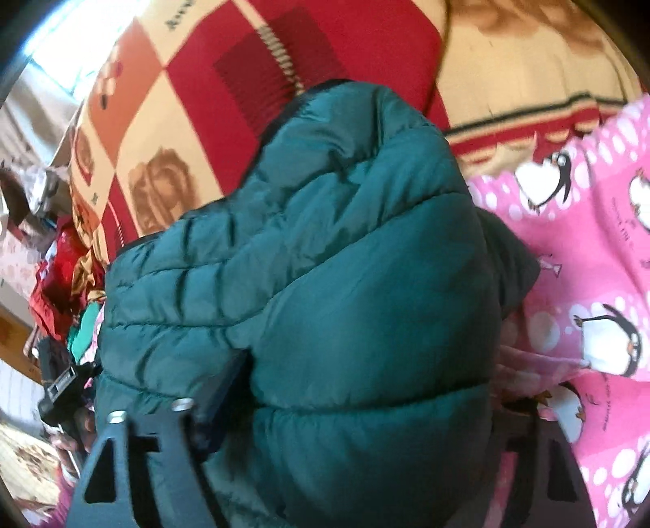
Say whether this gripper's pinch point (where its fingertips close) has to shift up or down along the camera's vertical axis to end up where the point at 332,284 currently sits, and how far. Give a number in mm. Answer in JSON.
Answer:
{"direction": "up", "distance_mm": 38}

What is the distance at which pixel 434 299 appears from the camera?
71mm

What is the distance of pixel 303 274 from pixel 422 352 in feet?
0.19

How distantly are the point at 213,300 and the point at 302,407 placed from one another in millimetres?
79

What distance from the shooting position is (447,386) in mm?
63

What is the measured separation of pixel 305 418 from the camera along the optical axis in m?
0.08

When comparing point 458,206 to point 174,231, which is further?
point 174,231

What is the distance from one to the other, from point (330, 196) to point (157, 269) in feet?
0.47

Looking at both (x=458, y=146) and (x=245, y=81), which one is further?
(x=245, y=81)

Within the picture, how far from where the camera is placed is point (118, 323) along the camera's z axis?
0.15 metres

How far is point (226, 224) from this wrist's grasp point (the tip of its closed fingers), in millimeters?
103

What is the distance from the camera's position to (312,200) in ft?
0.33

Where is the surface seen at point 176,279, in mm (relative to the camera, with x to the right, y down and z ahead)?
(-97, -5, 141)

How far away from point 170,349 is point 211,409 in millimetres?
73

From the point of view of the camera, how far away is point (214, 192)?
24.8 cm

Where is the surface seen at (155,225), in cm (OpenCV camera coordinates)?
(-27.3, -10.0, 32.2)

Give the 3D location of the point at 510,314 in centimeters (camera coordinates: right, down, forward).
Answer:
(9.8, 1.4, 10.8)

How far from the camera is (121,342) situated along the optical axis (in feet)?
0.43

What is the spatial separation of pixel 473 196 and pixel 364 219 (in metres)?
0.11

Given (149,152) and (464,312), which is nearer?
(464,312)

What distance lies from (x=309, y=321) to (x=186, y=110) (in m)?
0.29

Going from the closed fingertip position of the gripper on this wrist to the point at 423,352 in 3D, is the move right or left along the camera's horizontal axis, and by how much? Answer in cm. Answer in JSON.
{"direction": "right", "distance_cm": 2.6}

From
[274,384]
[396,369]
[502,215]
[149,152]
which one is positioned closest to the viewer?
[396,369]

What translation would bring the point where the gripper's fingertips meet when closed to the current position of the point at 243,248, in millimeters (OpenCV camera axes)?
(-47, -58, 3)

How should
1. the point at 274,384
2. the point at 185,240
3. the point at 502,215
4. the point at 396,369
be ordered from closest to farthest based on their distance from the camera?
the point at 396,369, the point at 274,384, the point at 502,215, the point at 185,240

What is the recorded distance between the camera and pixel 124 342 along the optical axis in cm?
13.1

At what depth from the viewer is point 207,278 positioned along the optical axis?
134 millimetres
